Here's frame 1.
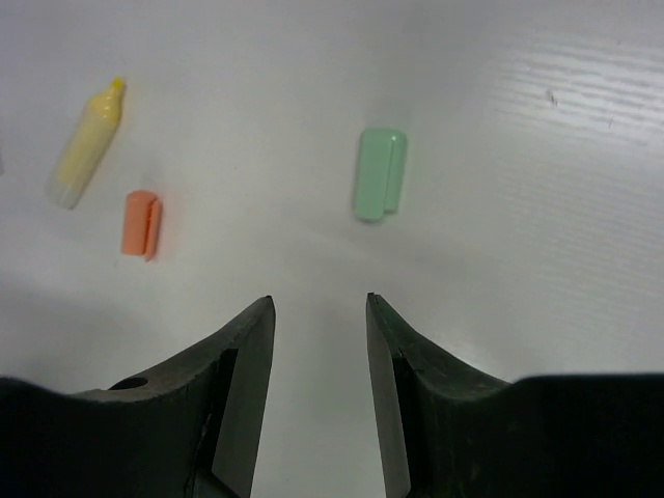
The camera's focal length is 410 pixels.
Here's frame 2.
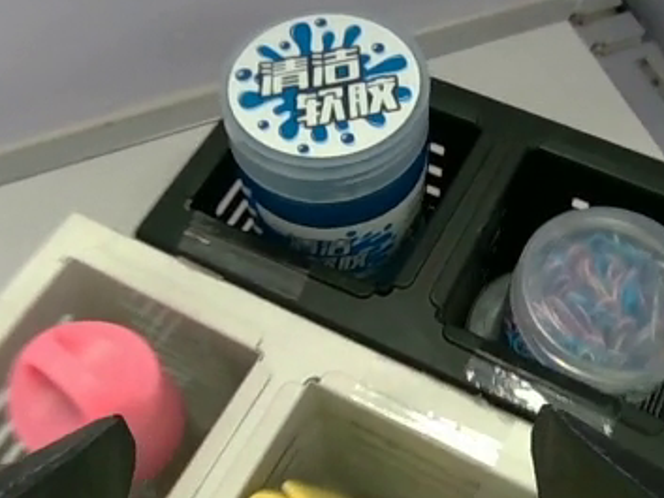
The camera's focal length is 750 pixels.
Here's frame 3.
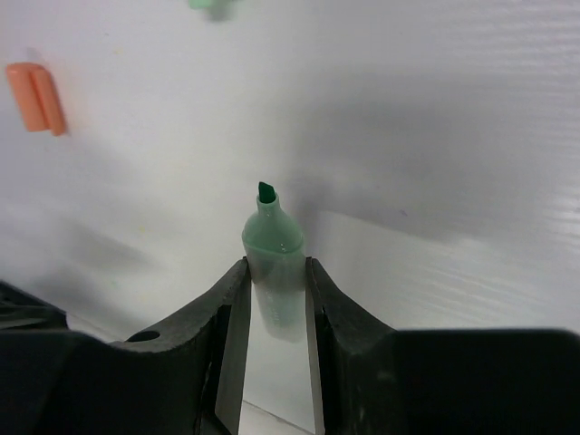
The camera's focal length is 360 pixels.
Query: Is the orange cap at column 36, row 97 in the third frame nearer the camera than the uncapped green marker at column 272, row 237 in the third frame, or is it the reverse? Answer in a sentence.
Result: Between the orange cap at column 36, row 97 in the third frame and the uncapped green marker at column 272, row 237 in the third frame, the one more in the foreground is the uncapped green marker.
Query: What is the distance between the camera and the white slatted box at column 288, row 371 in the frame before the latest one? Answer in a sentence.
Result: As far as I can tell, the white slatted box at column 288, row 371 in the frame before the latest one is 21.6 cm from the camera.
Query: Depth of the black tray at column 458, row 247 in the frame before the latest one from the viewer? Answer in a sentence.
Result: The black tray at column 458, row 247 in the frame before the latest one sits 23.8 cm from the camera.
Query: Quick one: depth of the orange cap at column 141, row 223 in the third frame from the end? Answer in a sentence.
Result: The range from the camera to the orange cap at column 141, row 223 in the third frame from the end is 25.6 cm.
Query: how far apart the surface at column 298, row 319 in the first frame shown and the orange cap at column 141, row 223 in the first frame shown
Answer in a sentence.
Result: A string stretched from the surface at column 298, row 319 in the first frame shown to the orange cap at column 141, row 223 in the first frame shown would measure 11.6 cm.
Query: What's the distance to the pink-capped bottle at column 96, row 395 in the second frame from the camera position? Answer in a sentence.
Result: The estimated depth of the pink-capped bottle at column 96, row 395 in the second frame from the camera is 18.4 cm.
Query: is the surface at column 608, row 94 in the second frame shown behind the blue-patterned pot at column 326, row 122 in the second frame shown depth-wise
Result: yep
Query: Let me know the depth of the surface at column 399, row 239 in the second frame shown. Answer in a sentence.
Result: The distance from the camera to the surface at column 399, row 239 in the second frame shown is 25.5 cm.
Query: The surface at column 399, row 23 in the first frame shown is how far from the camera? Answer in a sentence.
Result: The camera's distance to the surface at column 399, row 23 in the first frame shown comes out to 20.0 cm.
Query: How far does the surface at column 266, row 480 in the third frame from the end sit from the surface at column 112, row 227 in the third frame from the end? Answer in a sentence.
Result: The surface at column 112, row 227 in the third frame from the end and the surface at column 266, row 480 in the third frame from the end are 20.3 cm apart.
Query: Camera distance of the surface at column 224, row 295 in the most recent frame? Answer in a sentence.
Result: The picture puts the surface at column 224, row 295 in the most recent frame at a depth of 10.2 cm.
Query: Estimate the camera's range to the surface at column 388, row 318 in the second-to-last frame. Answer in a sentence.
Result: The camera is separated from the surface at column 388, row 318 in the second-to-last frame by 22.6 cm.
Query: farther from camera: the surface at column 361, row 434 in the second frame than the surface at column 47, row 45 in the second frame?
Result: nope
